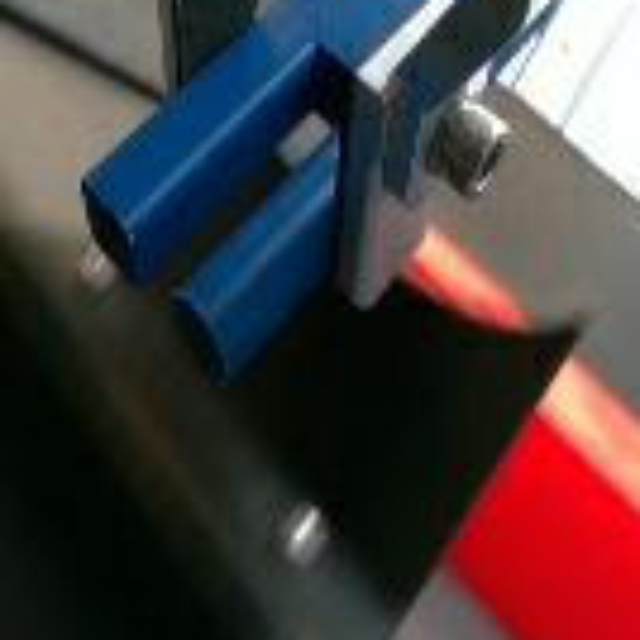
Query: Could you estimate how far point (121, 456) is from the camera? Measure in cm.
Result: 9.3cm
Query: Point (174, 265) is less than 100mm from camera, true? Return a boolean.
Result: False
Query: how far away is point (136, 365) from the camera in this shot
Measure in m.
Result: 0.176m
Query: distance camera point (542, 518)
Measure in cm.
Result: 23.5cm
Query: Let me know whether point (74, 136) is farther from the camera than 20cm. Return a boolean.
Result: True
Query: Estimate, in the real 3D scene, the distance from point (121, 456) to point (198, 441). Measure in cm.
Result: 8.0cm
